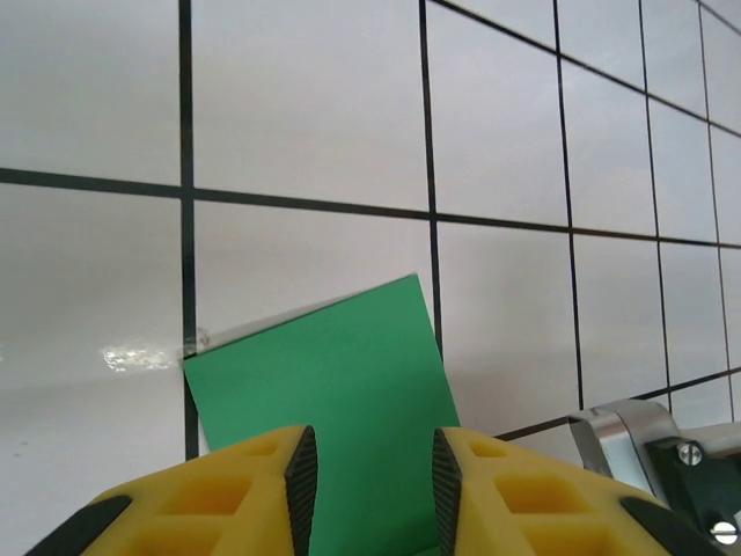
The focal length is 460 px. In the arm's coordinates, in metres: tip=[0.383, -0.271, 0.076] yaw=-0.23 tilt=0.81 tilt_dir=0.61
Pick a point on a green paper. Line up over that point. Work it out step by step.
Green paper: at (351, 370)
Going straight down, the gripper lands at: (256, 405)
Gap right in the image ~ 0.036 m
Gap up in the image ~ 0.010 m
Image right, in the arm's axes = (cos(yaw), sin(yaw)) = (cos(-0.23), sin(-0.23)) = (0.974, -0.228)
Image up, in the arm's axes = (-sin(yaw), cos(yaw)) = (0.228, 0.974)
Move = gap right * image right + gap up * image up = 0.036 * (0.974, -0.228) + 0.010 * (0.228, 0.974) = (0.037, 0.002) m
Goal = tip + move = (0.383, -0.271) + (0.037, 0.002) = (0.420, -0.269) m
Distance to move = sqrt(0.037**2 + 0.002**2) = 0.037 m
Lined up to begin with (within 0.02 m)? 0.037 >= 0.02, so no
